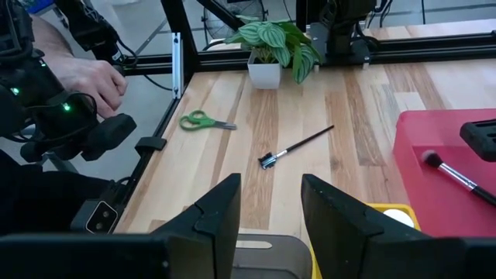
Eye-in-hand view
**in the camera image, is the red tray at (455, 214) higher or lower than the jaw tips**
lower

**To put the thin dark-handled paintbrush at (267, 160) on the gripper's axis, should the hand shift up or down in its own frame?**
down

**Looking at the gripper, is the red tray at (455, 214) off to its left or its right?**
right

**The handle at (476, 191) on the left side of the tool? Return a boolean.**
false

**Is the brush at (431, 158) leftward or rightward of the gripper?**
right

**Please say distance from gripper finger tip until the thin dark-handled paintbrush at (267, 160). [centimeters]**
about 31.1 centimeters

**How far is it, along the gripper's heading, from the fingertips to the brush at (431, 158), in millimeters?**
about 237 millimeters

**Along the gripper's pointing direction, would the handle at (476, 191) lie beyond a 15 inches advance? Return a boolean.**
false

